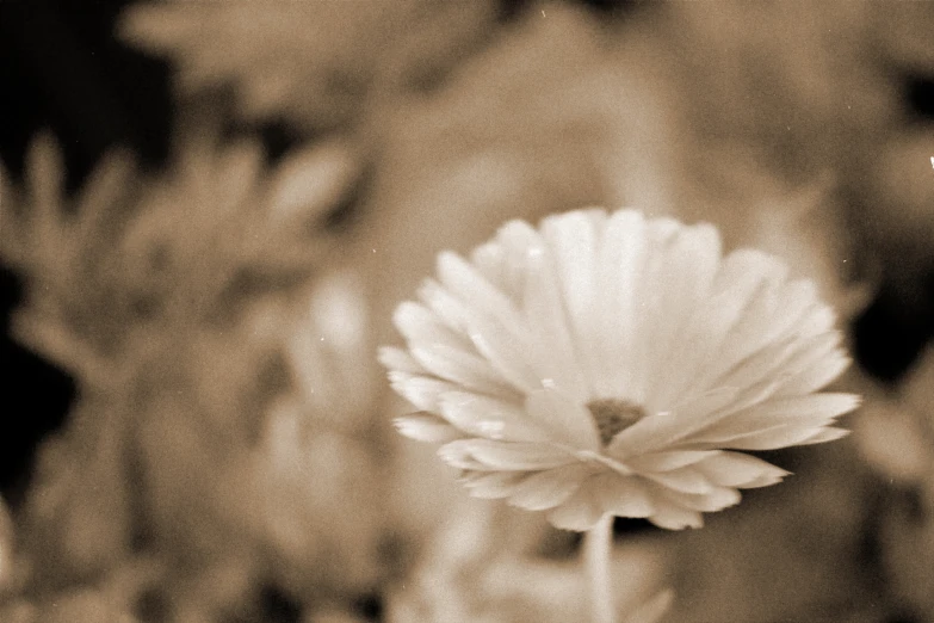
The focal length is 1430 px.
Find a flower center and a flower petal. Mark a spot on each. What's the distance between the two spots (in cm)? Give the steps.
Flower center: at (613, 415), depth ~ 17.6 cm
Flower petal: at (617, 298), depth ~ 18.2 cm
Gap across the image ~ 1.4 cm
Depth gap = 18.2 - 17.6 = 0.6 cm
Total distance = sqrt(gap across the image**2 + depth gap**2) = sqrt(1.4**2 + 0.6**2) = 1.5 cm
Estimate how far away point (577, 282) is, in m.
0.183
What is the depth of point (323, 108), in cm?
19.6
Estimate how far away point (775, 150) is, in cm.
18.3
